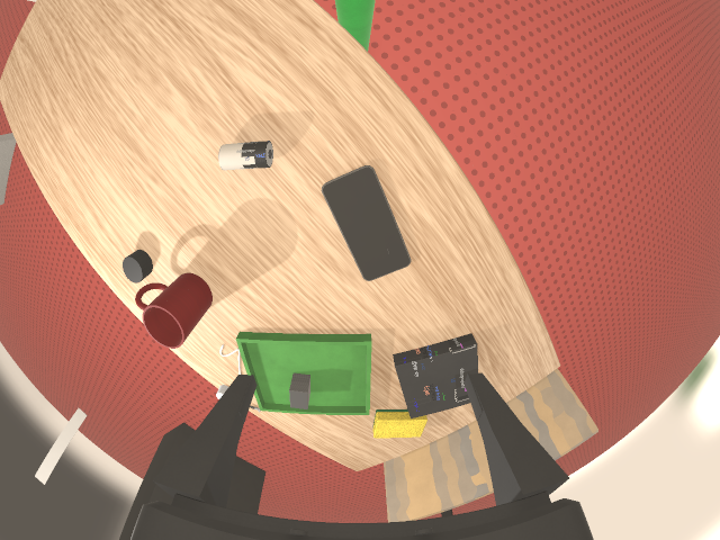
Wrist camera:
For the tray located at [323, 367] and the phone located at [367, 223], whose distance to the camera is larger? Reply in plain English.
Between the tray located at [323, 367] and the phone located at [367, 223], the object deeper in the scene is the tray.

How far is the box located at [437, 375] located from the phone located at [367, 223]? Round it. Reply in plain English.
The box located at [437, 375] and the phone located at [367, 223] are 0.28 m apart.

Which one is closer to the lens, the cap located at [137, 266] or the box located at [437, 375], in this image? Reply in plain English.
Of the cap located at [137, 266] and the box located at [437, 375], the shallower in depth is the cap.

